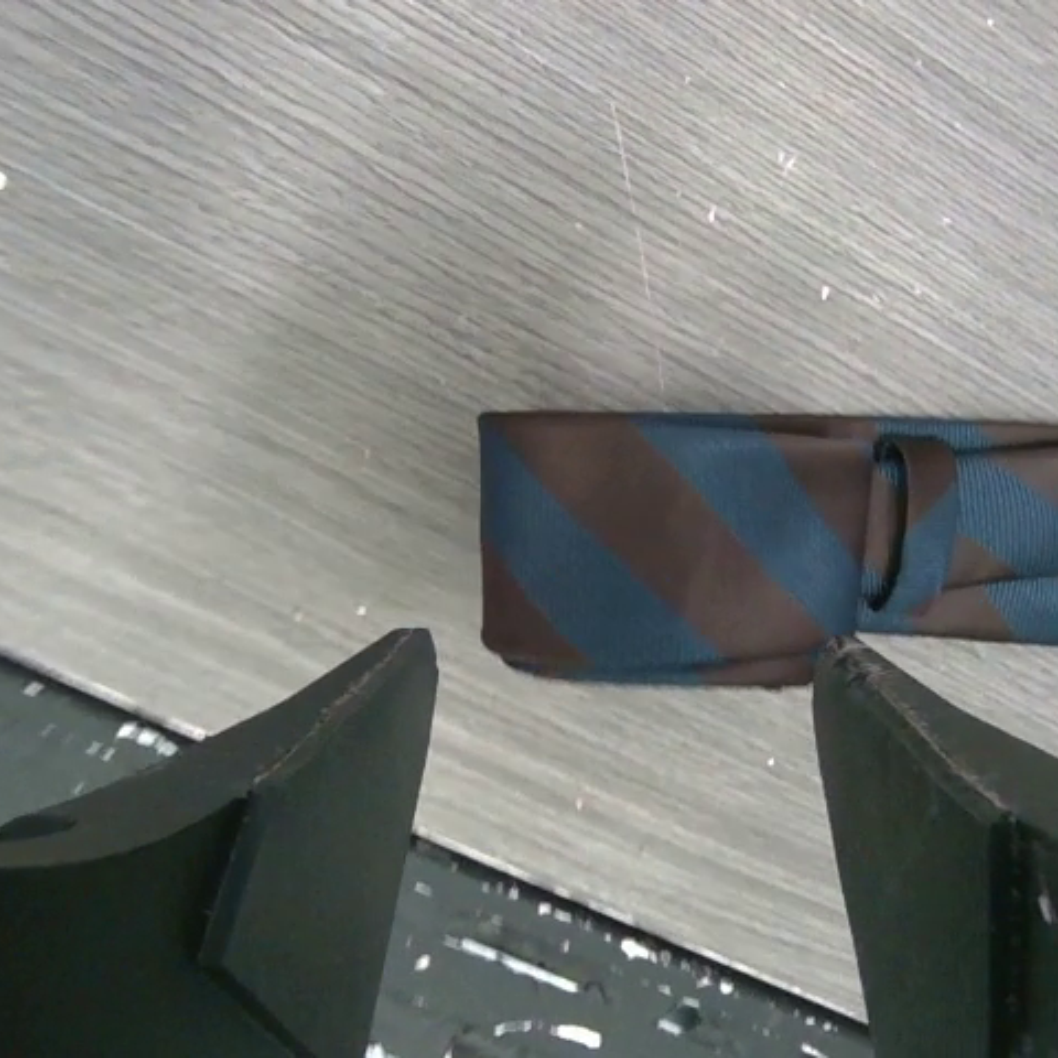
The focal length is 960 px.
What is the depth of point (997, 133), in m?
0.24
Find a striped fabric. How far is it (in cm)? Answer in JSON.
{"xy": [704, 541], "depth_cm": 20.0}
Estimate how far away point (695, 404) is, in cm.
24.1
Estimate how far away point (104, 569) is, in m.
0.23
